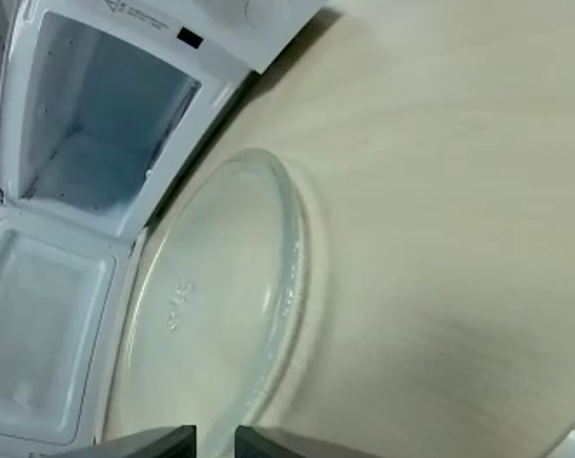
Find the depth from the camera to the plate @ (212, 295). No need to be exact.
Roughly 16 cm.

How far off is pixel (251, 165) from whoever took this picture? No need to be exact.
Looks like 18 cm.

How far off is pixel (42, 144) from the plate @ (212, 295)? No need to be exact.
Just about 42 cm.

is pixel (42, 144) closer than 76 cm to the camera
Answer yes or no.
yes

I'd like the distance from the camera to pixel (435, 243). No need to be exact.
The camera is 9 cm from pixel (435, 243).

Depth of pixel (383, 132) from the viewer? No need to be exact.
It's about 13 cm away.

